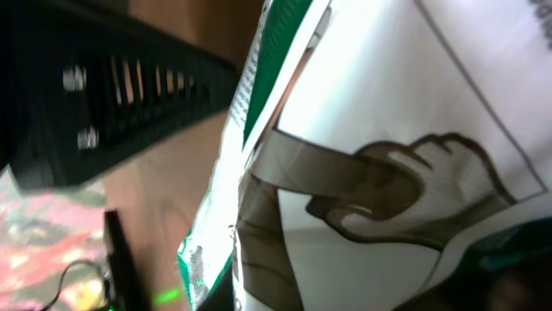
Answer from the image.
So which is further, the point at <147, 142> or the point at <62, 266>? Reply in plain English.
The point at <62, 266> lies farther out.
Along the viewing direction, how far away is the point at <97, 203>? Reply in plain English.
Roughly 855 mm from the viewpoint.
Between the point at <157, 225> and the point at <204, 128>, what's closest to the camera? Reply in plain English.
The point at <204, 128>, it seems.
